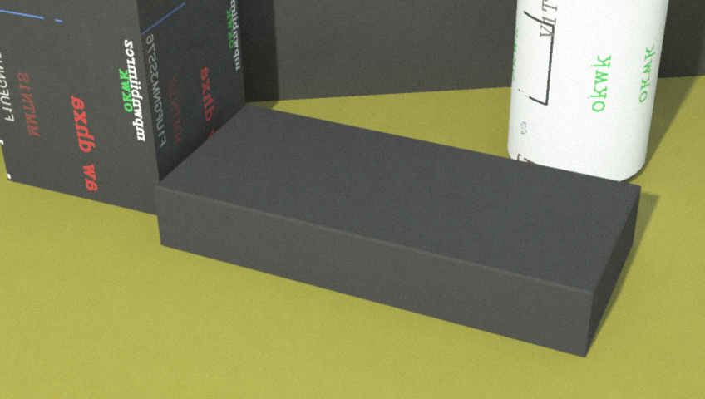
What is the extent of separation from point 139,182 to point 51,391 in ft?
0.320

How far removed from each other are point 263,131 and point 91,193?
0.069 metres

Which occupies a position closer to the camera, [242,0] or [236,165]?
[236,165]

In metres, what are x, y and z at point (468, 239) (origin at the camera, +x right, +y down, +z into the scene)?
(0.036, 0.013, 0.353)

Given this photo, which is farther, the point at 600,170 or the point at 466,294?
the point at 600,170

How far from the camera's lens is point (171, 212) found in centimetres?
38.6

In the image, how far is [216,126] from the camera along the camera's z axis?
43.6 centimetres

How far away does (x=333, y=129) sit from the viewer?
0.415 metres

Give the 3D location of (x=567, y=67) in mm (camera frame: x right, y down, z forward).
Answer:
(75, -46, 394)

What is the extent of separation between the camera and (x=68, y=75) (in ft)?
1.294

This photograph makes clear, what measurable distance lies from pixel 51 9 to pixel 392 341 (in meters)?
0.161

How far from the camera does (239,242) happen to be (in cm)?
37.9

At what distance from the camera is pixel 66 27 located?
15.10 inches

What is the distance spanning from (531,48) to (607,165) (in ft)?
0.172

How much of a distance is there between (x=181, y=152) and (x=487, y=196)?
116mm

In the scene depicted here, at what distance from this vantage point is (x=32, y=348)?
35.1cm

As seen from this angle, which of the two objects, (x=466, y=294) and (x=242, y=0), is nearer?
(x=466, y=294)

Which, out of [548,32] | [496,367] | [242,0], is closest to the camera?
[496,367]

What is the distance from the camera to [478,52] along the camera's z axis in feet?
1.594

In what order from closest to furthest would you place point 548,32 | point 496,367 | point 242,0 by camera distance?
point 496,367 → point 548,32 → point 242,0

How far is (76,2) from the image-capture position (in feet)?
1.234

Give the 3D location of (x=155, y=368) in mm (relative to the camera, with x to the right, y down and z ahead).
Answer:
(-60, 52, 342)

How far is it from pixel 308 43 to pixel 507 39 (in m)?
0.086
